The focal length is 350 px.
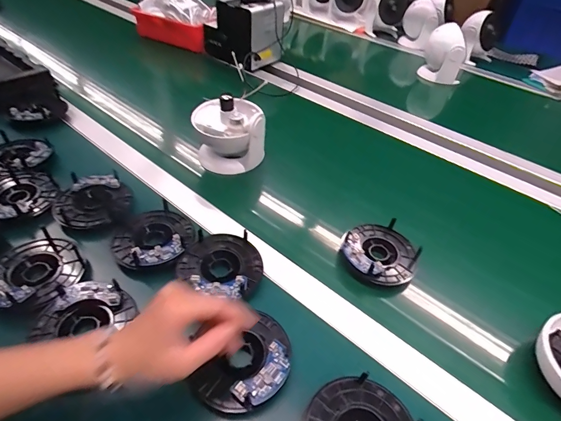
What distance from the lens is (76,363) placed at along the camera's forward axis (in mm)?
265

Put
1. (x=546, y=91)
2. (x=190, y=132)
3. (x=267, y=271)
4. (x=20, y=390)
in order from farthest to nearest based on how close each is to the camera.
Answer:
(x=190, y=132) → (x=546, y=91) → (x=267, y=271) → (x=20, y=390)

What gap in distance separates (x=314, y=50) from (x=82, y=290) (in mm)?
1260

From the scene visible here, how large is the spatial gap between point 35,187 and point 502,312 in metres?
0.998

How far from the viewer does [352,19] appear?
127.2cm

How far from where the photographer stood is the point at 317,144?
3.195 ft

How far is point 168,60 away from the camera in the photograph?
4.086 ft

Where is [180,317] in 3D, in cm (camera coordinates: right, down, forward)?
(-7.7, 8.3, 26.8)

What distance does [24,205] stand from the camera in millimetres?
478

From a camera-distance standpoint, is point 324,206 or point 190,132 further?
point 190,132

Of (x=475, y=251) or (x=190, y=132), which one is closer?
(x=475, y=251)

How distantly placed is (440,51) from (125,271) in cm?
89.0

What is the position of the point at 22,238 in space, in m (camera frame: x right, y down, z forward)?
(-0.340, 0.037, 0.457)

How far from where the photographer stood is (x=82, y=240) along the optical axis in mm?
466

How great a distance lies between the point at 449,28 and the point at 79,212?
0.950 meters

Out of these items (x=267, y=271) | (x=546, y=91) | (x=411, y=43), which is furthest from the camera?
(x=411, y=43)

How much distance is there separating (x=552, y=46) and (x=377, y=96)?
1.506m

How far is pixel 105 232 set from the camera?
0.468m

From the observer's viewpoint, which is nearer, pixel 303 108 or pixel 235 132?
pixel 235 132

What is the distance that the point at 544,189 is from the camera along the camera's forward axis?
32.84 inches

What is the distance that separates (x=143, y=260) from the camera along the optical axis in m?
0.420

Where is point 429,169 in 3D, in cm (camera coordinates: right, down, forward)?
(40.7, -11.1, 95.1)
